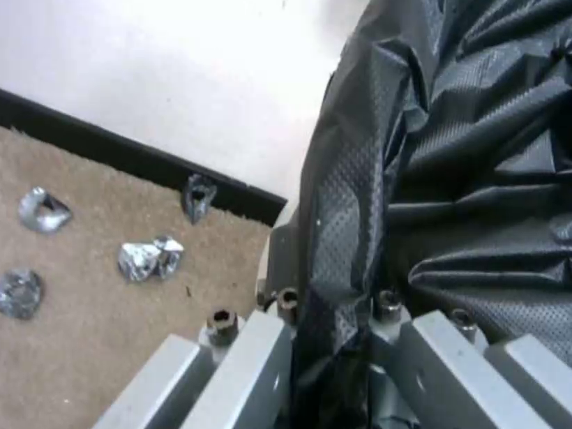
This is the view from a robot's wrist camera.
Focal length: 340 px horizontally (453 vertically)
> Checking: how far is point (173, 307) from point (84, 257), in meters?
approx 0.136 meters
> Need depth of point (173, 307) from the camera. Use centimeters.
Around 49.4 centimeters.
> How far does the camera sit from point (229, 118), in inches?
20.5 inches.
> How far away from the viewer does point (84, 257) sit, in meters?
0.485 meters.
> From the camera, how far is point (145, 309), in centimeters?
47.9 centimeters.
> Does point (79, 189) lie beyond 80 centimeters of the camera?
No.
